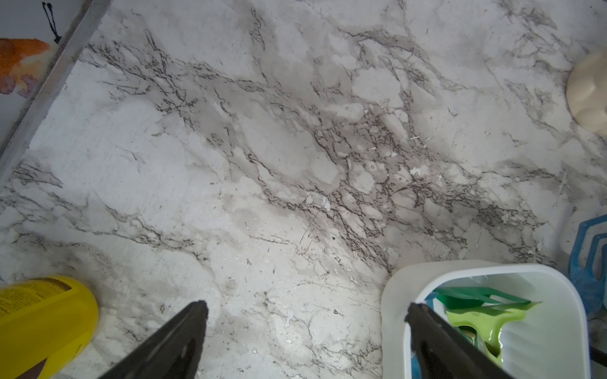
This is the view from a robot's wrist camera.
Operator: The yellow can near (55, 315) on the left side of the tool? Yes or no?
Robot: yes
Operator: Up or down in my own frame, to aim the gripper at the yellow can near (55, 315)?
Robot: down
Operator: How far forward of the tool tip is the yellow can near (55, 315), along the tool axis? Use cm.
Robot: 3.8 cm
